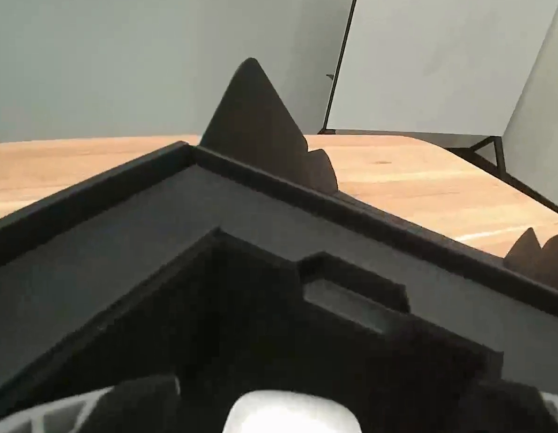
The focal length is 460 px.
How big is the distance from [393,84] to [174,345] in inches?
78.12

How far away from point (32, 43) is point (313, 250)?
67.30 inches

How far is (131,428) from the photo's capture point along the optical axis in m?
0.088

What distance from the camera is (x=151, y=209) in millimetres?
202

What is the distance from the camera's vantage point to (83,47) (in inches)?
64.10

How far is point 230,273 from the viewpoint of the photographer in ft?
0.643

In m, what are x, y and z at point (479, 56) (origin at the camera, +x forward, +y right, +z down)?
(2.101, 0.945, -0.778)

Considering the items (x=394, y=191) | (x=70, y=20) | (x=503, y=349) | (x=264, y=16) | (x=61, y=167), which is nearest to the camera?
(x=503, y=349)

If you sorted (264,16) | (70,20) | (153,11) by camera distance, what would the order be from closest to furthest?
(70,20), (153,11), (264,16)

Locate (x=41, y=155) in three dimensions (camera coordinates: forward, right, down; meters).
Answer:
(0.528, -0.273, -0.071)

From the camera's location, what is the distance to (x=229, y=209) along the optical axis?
212 mm

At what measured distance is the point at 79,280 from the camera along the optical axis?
0.156 m

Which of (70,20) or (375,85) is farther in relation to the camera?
(375,85)

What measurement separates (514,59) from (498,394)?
2.536 m

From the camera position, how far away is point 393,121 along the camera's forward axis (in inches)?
82.77

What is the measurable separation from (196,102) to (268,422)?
1857 millimetres

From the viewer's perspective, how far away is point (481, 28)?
2003mm

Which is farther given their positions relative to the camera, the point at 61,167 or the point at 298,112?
the point at 298,112

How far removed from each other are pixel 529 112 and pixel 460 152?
45.4cm

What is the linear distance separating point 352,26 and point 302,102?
1.504ft

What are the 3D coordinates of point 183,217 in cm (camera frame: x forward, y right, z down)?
(20.1, -4.2, 0.0)

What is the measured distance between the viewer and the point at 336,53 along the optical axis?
2065mm

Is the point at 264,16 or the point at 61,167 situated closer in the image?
the point at 61,167
